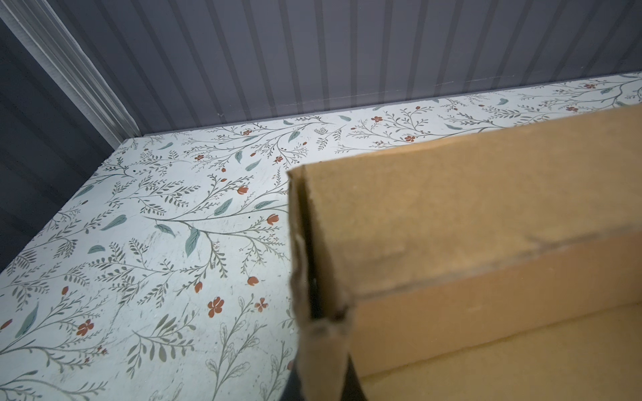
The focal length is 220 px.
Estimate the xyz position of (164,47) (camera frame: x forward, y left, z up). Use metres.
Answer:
(0.393, 0.274, 0.251)

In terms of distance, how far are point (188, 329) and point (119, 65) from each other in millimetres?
469

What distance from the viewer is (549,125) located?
0.258 feet

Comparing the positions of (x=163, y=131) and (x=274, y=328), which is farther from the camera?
(x=163, y=131)

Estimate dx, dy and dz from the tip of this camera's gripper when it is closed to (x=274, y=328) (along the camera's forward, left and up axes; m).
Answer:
(0.104, 0.041, -0.055)

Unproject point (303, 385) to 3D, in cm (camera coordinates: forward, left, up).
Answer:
(6.1, 0.5, -4.7)

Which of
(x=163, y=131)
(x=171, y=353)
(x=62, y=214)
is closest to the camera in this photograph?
(x=171, y=353)

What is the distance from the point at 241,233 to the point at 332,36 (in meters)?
0.34

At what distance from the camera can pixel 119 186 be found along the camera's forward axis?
35.7cm

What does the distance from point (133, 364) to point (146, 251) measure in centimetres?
11.7

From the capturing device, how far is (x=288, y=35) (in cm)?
38.6

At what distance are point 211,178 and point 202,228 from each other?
0.299 feet

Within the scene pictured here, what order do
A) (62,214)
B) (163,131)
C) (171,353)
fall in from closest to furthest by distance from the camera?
(171,353), (62,214), (163,131)

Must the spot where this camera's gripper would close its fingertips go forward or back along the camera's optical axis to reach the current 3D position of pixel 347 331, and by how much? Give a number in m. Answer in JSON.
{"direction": "back", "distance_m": 0.026}

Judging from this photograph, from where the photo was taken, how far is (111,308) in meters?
0.23

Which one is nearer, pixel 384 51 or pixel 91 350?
pixel 91 350

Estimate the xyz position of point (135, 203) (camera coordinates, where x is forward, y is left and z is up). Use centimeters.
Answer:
(32.7, 27.1, -0.3)

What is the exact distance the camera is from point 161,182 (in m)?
0.35

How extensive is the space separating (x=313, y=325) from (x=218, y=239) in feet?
0.75

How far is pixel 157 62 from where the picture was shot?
16.14 inches

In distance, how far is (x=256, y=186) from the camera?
1.052ft

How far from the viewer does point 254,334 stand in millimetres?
198

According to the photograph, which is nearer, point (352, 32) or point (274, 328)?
point (274, 328)

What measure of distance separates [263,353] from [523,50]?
0.60 m

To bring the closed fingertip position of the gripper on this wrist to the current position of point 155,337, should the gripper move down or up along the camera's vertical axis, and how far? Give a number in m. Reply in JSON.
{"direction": "down", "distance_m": 0.066}

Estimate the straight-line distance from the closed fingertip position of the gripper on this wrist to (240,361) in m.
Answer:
0.13

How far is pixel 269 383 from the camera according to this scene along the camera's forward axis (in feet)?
0.57
